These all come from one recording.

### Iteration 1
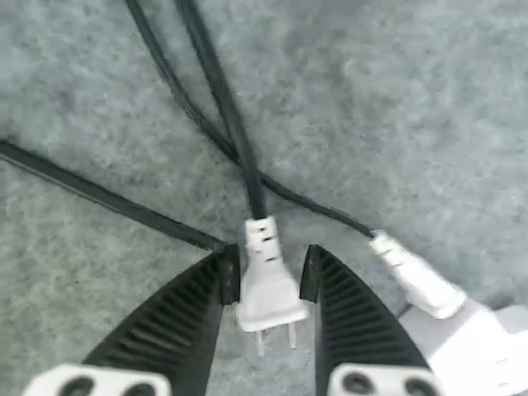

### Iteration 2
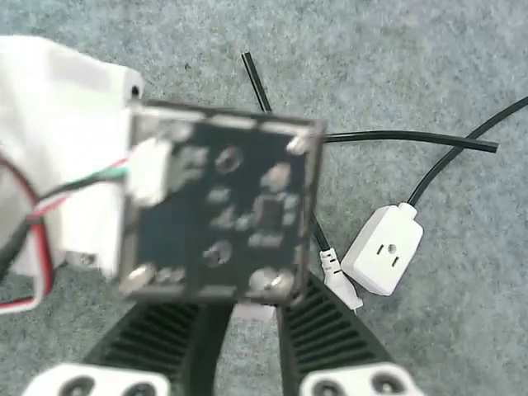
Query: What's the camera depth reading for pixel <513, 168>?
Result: ~25.8 centimeters
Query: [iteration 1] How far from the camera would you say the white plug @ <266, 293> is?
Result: ~13.1 centimeters
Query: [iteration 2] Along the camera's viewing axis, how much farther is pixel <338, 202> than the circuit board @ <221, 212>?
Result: ~16.6 centimeters
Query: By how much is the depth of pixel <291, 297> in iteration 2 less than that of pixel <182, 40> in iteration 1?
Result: 4.4 centimeters
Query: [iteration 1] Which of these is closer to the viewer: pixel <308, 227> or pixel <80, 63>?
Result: Pixel <80, 63>
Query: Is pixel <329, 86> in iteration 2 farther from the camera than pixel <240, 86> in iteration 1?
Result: Yes
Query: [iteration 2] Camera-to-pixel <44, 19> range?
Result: ~21.1 centimeters
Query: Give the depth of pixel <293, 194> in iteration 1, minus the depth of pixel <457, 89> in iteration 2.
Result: -11.5 centimeters
